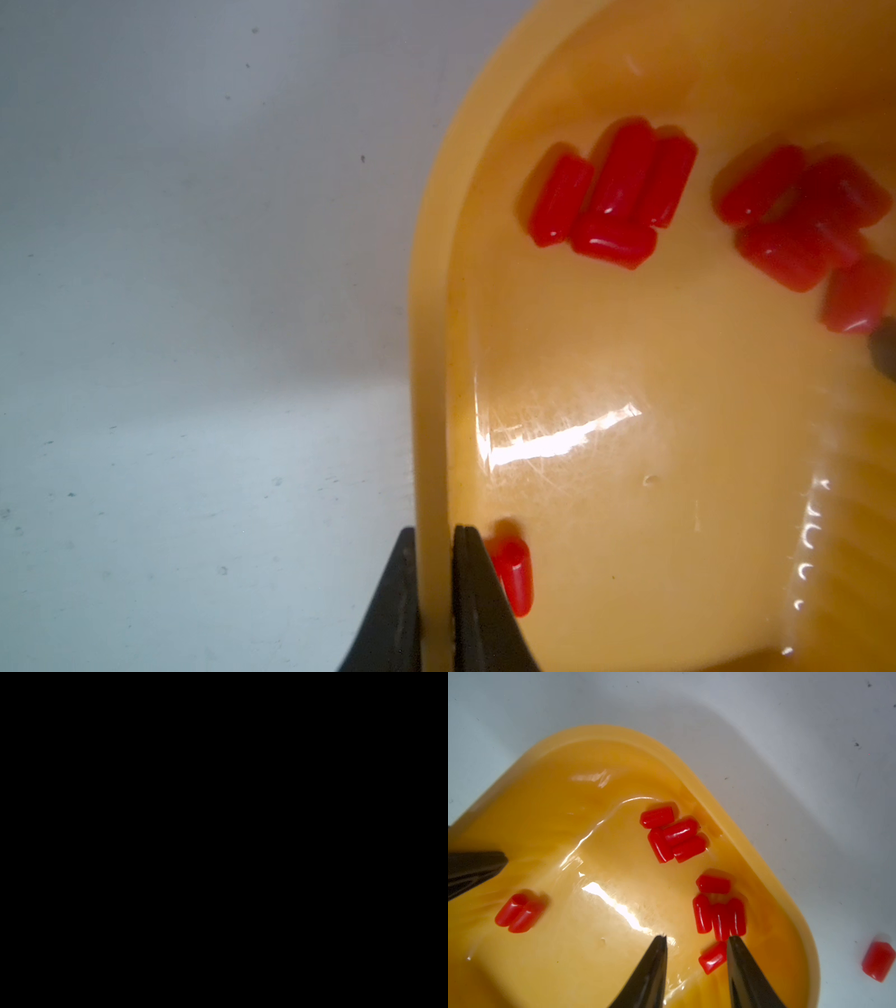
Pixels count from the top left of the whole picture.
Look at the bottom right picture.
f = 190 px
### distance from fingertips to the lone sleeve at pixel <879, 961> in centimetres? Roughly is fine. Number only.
14

